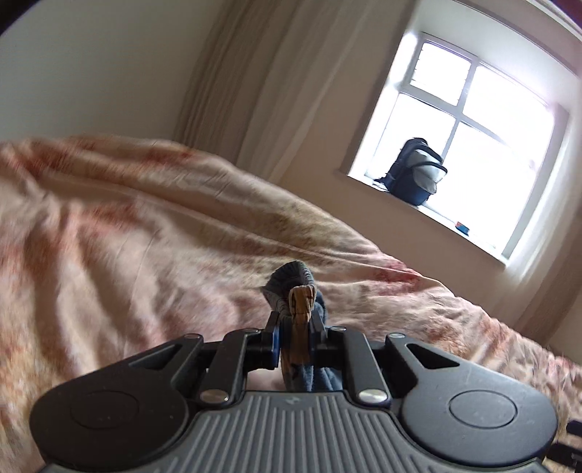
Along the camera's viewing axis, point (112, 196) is 15 inches out.
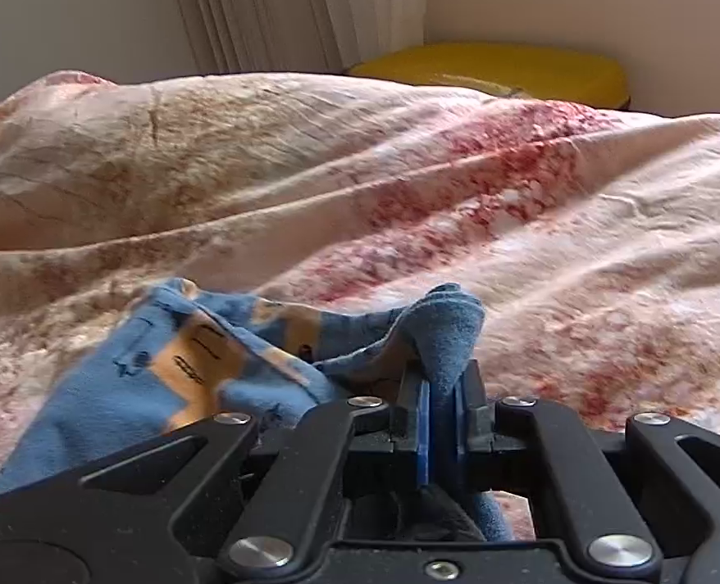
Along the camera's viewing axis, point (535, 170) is 12 inches out.
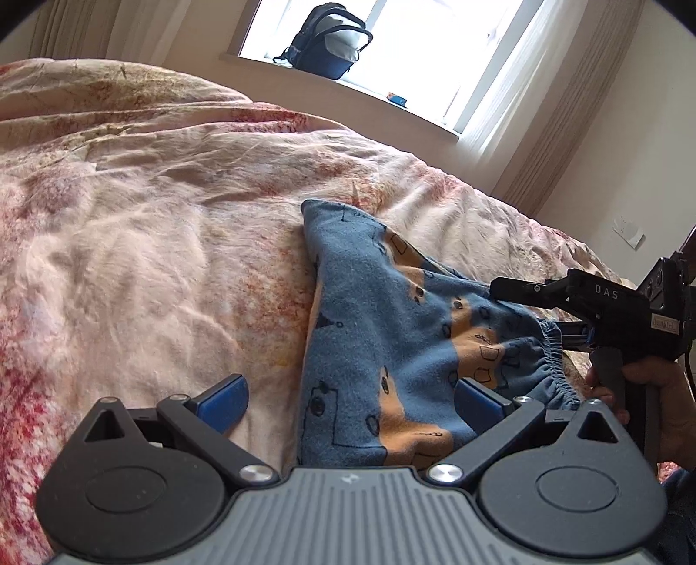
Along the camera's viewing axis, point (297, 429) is 5 inches out.
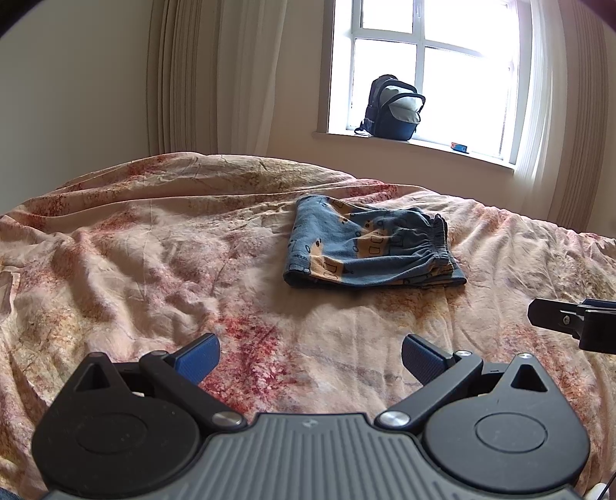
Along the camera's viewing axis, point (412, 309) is 12 inches out.
